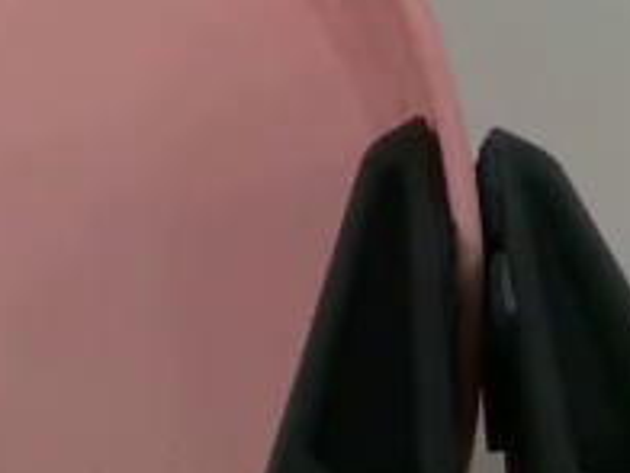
(1) What's the z-distance of the pink plate at 36,223 from the camera (centimeters)?
Solution: 17.4 centimeters.
(2) distance the pink plate at 36,223 and the spot at 168,78
In centimeters, please.
Solution: 3.5 centimeters.
(3) distance from camera to the spot at 310,46 (centimeters)?
Solution: 14.3 centimeters.
